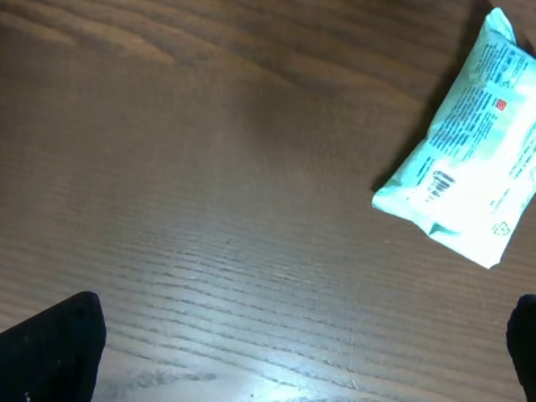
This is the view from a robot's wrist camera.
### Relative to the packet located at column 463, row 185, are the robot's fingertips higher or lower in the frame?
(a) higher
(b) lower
(b) lower

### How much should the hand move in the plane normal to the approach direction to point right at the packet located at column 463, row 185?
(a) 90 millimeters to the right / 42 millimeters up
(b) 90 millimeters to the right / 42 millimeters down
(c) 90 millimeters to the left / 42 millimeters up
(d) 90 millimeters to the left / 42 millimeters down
(b) 90 millimeters to the right / 42 millimeters down

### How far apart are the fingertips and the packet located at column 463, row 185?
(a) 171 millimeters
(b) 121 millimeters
(a) 171 millimeters

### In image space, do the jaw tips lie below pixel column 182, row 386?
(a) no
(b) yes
(a) no

